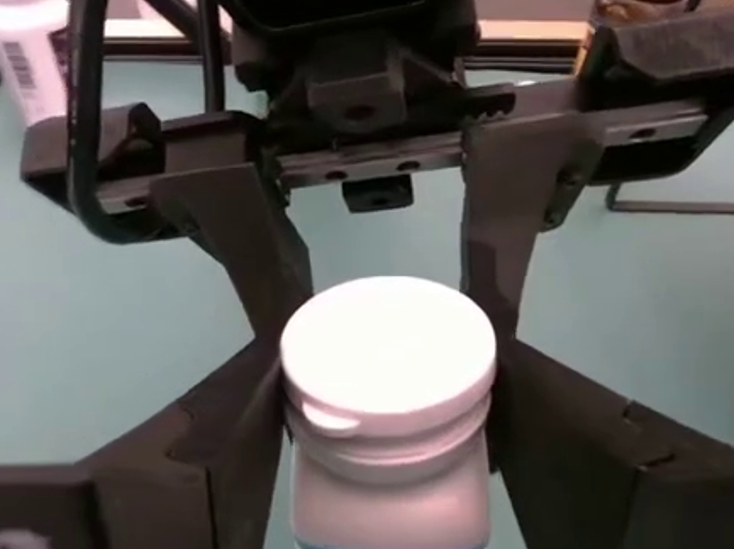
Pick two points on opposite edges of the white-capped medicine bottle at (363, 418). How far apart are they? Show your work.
Actual size ≈ 3.2 cm
Endpoints: (287, 418), (485, 418)
Size in the image = 485 - 287 = 198 px
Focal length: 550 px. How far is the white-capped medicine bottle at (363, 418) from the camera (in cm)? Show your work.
Depth = focal length × actual size / size in the image = 550 × 3.2 / 198 = 8.9 cm
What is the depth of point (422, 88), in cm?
13.4
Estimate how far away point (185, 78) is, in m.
0.519
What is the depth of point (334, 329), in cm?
9.7
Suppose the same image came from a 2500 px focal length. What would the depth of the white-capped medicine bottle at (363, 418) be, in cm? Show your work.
Depth = focal length × actual size / size in the image = 2500 × 3.2 / 198 = 40.4 cm
